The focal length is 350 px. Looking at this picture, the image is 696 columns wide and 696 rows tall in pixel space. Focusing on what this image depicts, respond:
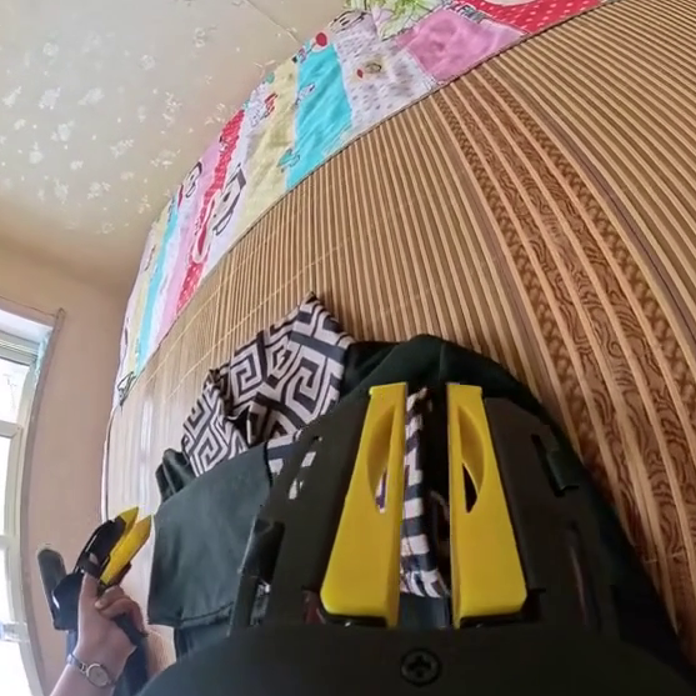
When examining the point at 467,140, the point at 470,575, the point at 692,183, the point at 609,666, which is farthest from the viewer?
the point at 467,140

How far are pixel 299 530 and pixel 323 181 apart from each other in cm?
29.0

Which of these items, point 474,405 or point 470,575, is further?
point 474,405

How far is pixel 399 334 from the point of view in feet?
0.584

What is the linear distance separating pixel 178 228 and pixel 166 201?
0.386m

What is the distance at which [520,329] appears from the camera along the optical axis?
132mm

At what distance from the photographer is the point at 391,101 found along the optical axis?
10.91 inches

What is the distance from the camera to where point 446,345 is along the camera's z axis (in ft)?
0.467

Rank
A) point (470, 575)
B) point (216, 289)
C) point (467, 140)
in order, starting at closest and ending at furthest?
point (470, 575) → point (467, 140) → point (216, 289)

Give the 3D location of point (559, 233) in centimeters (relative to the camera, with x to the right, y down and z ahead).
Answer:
(9.0, -5.4, 13.2)

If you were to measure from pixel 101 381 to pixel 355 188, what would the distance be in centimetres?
134.6

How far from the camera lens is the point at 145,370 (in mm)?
563

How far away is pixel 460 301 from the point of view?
0.518 feet

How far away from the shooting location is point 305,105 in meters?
0.434

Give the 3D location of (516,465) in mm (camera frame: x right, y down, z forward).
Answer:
(41, 28, 75)

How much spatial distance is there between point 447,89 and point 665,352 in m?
0.250

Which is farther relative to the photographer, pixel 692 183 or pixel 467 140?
pixel 467 140

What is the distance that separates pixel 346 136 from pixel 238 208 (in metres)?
0.200

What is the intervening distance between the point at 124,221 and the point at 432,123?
1227 millimetres

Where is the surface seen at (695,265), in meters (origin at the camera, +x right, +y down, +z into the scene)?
(0.125, -0.037, 0.086)

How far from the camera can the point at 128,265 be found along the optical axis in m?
1.238

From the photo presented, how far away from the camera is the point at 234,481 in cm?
21.0

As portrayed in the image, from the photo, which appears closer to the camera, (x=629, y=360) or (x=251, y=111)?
(x=629, y=360)
